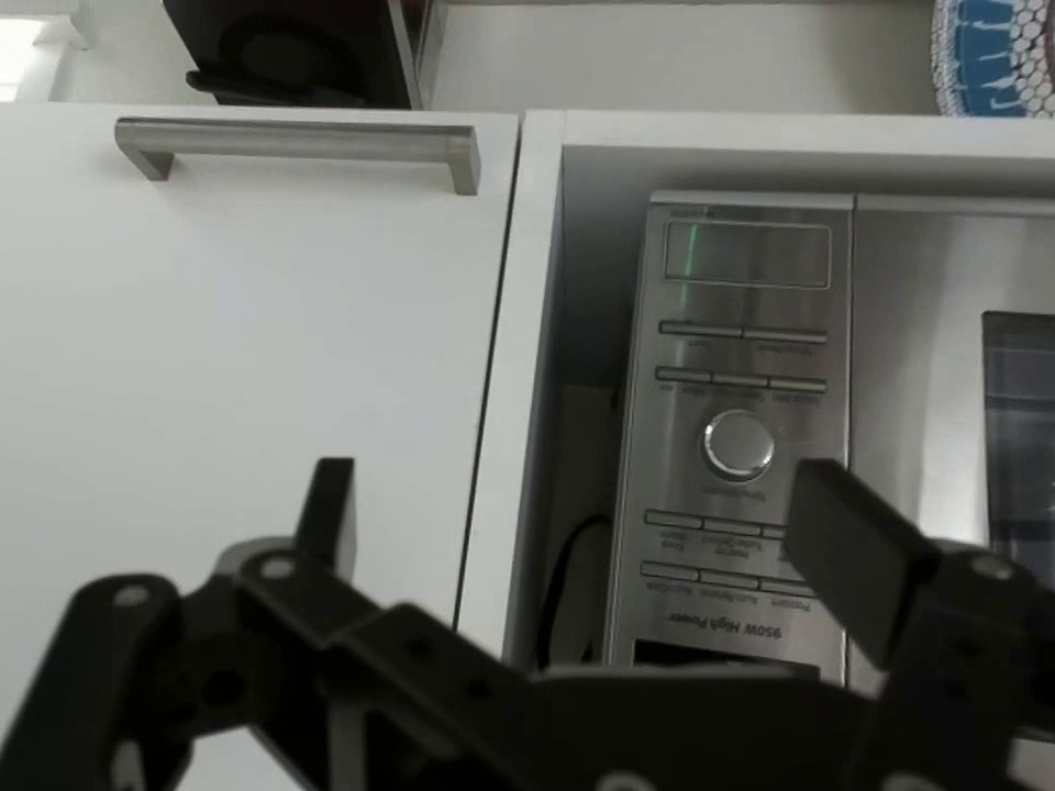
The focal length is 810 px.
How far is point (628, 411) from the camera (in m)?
0.351
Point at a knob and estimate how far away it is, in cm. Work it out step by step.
Position in the image: (737, 444)
Edge pixels: (718, 414), (756, 476)
Size in the image = sqrt((756 - 718)**2 + (476 - 414)**2) = 73 px
True size ~ 2.8 cm
Distance from the camera = focal length * true size / size in the image = 810 * 2.8 / 73 = 31.1 cm
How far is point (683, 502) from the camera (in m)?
0.333
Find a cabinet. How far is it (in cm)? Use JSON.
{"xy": [91, 352], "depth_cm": 38.2}
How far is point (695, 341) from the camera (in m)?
0.351
